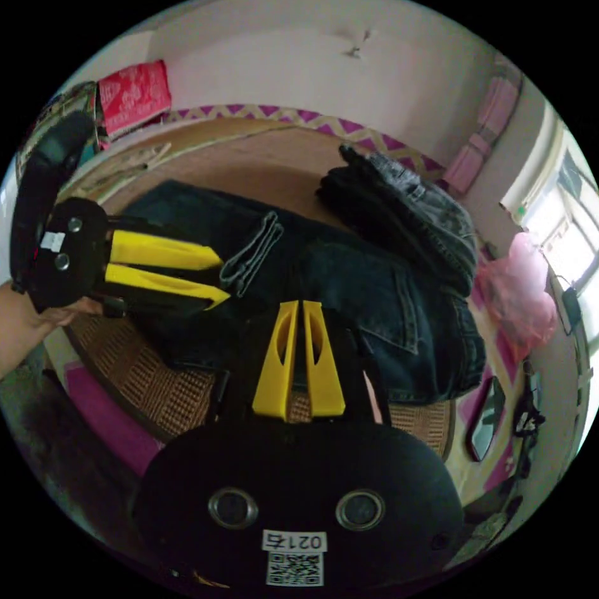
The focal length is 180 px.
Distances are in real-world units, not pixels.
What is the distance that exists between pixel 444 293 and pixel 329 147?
38.03 inches

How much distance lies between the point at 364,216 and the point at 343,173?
10.6 centimetres

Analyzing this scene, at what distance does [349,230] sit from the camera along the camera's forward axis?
0.36m

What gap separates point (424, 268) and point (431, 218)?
0.327 feet

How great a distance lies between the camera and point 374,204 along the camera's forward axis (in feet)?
1.02

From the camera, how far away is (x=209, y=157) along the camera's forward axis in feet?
1.57

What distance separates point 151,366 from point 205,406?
0.271 ft

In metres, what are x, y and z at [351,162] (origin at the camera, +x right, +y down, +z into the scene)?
(0.105, -0.287, 0.309)

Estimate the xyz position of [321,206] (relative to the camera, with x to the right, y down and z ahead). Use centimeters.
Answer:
(5.0, -22.0, 39.6)

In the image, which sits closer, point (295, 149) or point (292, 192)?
point (292, 192)

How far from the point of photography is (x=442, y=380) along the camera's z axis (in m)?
0.18

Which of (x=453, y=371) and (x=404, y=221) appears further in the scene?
(x=404, y=221)

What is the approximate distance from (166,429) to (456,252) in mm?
491

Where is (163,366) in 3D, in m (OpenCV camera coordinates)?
(-0.156, 0.076, 0.166)

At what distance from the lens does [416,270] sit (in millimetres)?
293

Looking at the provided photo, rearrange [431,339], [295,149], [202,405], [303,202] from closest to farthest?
[202,405] < [431,339] < [303,202] < [295,149]

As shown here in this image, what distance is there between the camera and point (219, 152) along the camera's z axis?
1.691 feet

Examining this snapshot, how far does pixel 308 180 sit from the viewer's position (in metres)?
0.47

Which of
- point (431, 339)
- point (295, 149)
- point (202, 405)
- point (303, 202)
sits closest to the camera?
point (202, 405)

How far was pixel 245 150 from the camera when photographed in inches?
21.75

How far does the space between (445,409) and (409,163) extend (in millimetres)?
1720

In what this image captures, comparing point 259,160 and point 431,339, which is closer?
point 431,339

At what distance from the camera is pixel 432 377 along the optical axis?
184 mm
